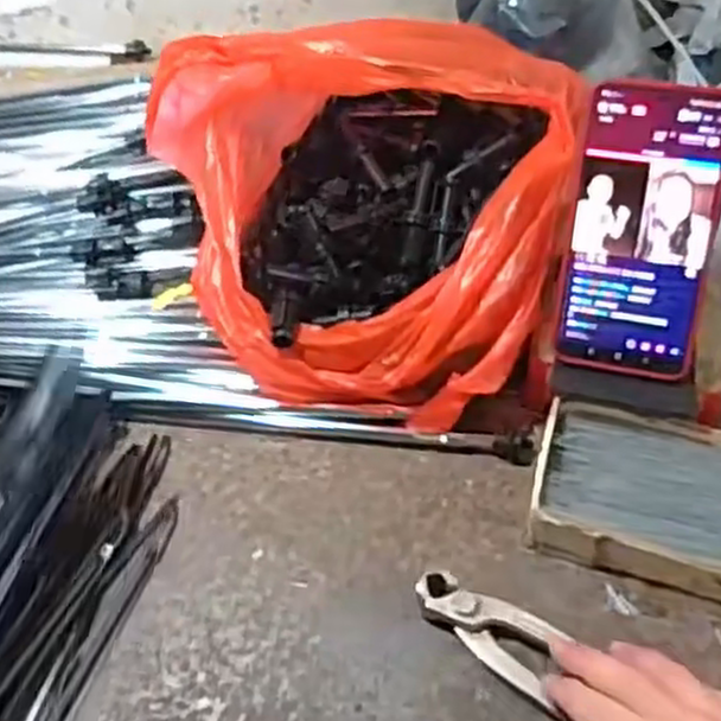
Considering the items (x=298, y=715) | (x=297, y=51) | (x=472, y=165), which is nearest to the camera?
(x=298, y=715)

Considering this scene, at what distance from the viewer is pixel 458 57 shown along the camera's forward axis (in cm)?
58.4

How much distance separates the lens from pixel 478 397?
0.559 m

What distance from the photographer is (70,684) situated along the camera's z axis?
486 millimetres

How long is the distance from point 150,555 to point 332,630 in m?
0.118

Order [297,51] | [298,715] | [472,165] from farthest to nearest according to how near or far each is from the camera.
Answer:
[472,165] > [297,51] > [298,715]

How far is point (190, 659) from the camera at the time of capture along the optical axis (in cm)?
49.2

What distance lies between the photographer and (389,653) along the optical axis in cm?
48.9

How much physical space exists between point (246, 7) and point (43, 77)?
0.203 metres

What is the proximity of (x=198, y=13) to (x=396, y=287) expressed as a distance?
0.376 metres

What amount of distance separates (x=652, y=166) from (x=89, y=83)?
55.3cm

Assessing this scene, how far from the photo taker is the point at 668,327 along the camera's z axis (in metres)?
0.502

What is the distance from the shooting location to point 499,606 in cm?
48.2

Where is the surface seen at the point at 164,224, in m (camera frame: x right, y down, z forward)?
(-0.155, -0.108, 0.681)

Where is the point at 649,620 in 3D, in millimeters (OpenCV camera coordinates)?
(153, 135, 490)

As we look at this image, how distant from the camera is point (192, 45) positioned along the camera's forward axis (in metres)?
0.515

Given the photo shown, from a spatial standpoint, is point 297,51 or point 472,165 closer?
point 297,51

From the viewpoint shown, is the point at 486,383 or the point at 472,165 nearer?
the point at 486,383

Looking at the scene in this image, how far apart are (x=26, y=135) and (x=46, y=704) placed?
0.507 m

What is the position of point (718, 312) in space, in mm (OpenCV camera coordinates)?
(222, -32, 549)

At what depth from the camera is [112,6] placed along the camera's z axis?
0.758 m
